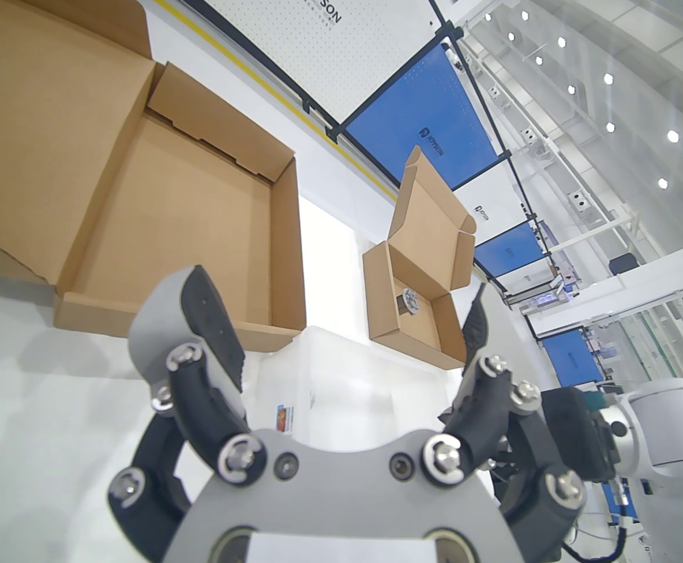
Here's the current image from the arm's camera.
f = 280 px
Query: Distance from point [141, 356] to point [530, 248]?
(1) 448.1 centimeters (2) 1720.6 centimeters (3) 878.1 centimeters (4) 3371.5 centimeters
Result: 1
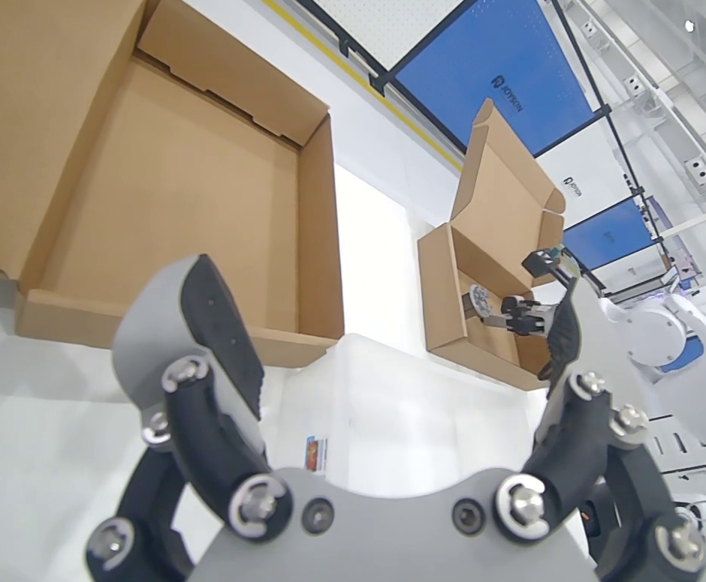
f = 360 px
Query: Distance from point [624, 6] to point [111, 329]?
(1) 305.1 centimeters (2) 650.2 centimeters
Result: 2
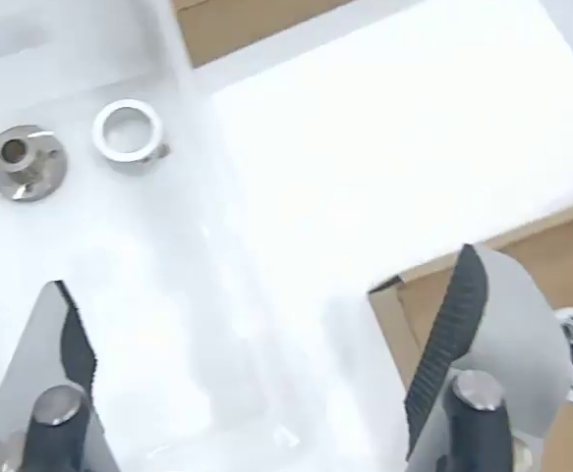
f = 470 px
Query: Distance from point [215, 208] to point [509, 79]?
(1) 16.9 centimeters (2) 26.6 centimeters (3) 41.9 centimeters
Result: 2
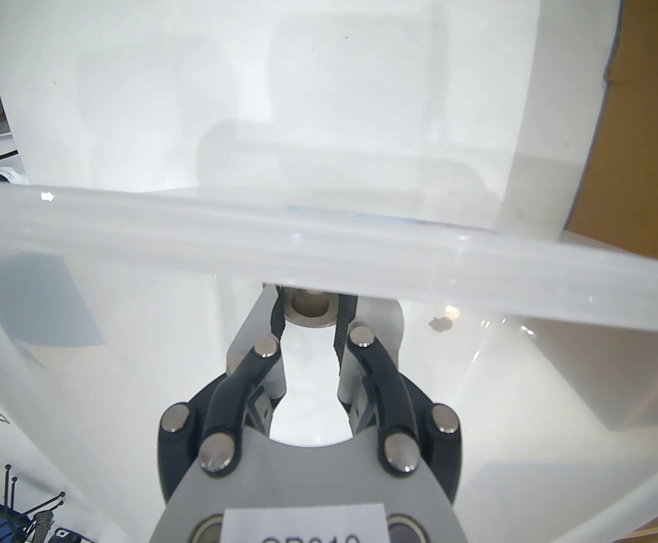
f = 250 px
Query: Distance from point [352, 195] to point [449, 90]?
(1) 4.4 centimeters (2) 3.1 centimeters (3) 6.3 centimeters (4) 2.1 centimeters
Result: 3
